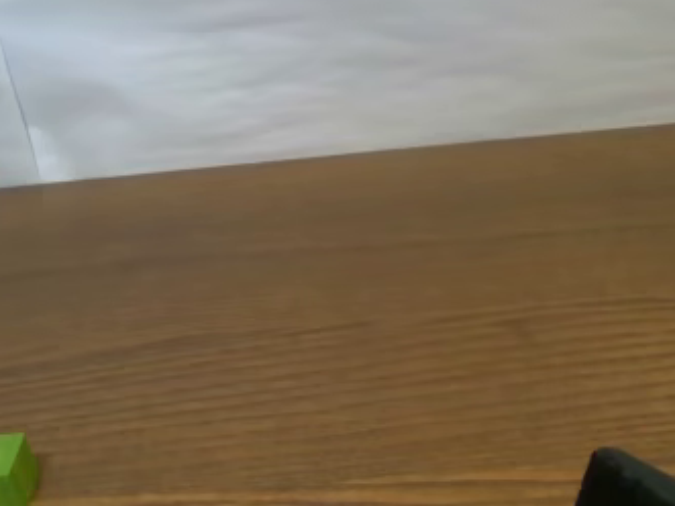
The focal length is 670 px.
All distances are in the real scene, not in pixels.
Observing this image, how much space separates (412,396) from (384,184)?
0.262 m

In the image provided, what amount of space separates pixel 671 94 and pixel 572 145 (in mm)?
108

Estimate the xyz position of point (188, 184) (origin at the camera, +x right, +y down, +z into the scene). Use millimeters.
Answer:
(-138, -63, 608)

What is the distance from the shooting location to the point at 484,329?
0.409 m

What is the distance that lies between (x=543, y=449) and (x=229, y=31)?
1.402 feet

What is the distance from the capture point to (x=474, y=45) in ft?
2.004

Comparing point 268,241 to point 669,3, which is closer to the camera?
point 268,241

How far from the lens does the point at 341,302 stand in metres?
0.438

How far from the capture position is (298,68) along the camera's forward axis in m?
0.604

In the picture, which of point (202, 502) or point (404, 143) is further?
point (404, 143)

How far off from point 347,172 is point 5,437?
38.6cm

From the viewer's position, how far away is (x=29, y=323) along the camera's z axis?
433mm

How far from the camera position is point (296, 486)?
0.310 m

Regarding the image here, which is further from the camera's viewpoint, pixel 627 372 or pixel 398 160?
pixel 398 160

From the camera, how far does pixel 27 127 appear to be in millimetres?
604

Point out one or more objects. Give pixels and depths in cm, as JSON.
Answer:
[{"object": "pale wall", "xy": [421, 25], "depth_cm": 59.7}]

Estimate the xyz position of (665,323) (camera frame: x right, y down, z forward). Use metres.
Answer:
(0.186, 0.041, 0.406)

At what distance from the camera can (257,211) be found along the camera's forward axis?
21.90 inches
